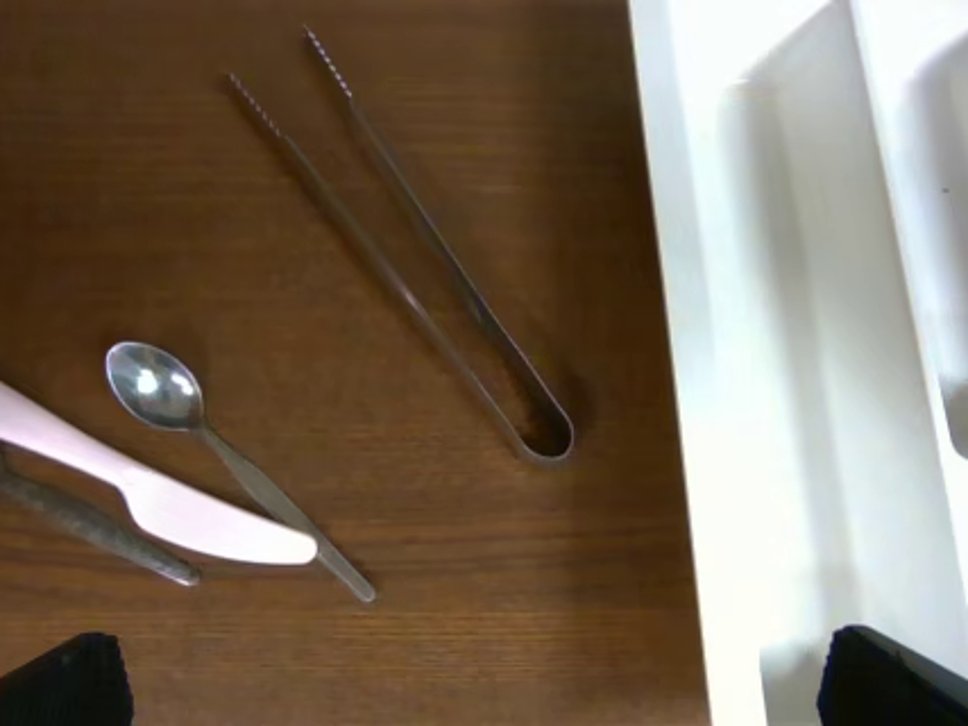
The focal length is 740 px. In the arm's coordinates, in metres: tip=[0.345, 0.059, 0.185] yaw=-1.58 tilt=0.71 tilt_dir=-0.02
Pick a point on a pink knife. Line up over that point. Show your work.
Pink knife: at (116, 466)
Where the gripper would land: (471, 623)
Gap right in the picture ≈ -0.141 m
Gap up in the picture ≈ 0.058 m
Picture right, in the arm's axes = (cos(yaw), sin(yaw)) = (cos(-1.58), sin(-1.58)) = (-0.009, -1.000)
Picture up, in the arm's axes = (-sin(yaw), cos(yaw)) = (1.000, -0.009)
Move = gap right × picture right + gap up × picture up = -0.141 × (-0.009, -1.000) + 0.058 × (1.000, -0.009) = (0.059, 0.140) m
Target = tip + move = (0.345, 0.059) + (0.059, 0.140) = (0.404, 0.199) m
Distance to move = √(0.059² + 0.140²) = 0.152 m
Lined up to begin with (within 0.02 m)? 0.152 ≥ 0.02, so no
